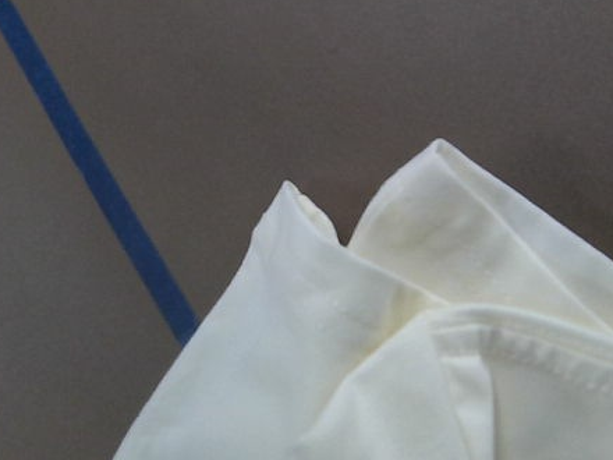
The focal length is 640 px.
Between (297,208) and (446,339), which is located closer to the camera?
(446,339)

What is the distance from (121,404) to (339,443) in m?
0.091

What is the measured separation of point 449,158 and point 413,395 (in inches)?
2.41

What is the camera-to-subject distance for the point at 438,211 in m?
0.170

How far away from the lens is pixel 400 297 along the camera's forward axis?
0.551 feet

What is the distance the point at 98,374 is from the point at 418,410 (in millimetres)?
120

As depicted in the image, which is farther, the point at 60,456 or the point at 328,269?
the point at 60,456

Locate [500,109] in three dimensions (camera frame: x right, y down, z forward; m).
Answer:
(0.055, -0.034, 0.178)

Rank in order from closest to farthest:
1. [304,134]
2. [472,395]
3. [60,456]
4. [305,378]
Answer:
[472,395], [305,378], [304,134], [60,456]

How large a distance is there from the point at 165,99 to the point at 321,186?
2.52 inches

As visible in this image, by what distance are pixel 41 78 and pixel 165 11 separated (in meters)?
0.055

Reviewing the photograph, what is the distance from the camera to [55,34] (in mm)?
236

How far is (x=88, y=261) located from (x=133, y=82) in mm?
63

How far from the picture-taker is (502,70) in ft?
0.585

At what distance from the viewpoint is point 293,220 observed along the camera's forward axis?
18.6cm

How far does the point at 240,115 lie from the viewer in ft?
0.682

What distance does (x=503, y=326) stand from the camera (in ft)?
0.501

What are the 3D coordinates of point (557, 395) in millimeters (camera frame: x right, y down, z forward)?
(59, 39, 151)

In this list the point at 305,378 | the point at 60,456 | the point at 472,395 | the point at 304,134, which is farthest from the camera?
the point at 60,456

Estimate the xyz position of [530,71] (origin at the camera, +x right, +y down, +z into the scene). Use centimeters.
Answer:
(6.2, -4.4, 17.5)

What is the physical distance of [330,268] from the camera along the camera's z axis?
17.7cm

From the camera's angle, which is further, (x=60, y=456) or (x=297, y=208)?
(x=60, y=456)

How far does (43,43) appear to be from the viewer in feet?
0.780
